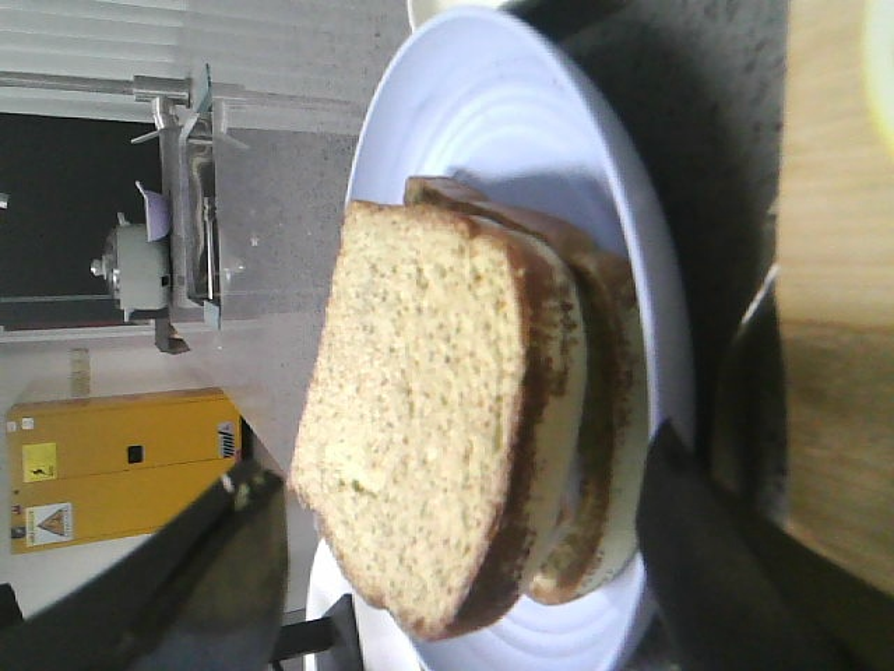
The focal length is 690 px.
The wooden cutting board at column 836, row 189 — how far ahead of the fingertips along the approach axis? Answer: approx. 1.9 cm
Estimate the left/right move needed to align the gripper with the wooden cutting board. Answer: 6.3 cm to the right
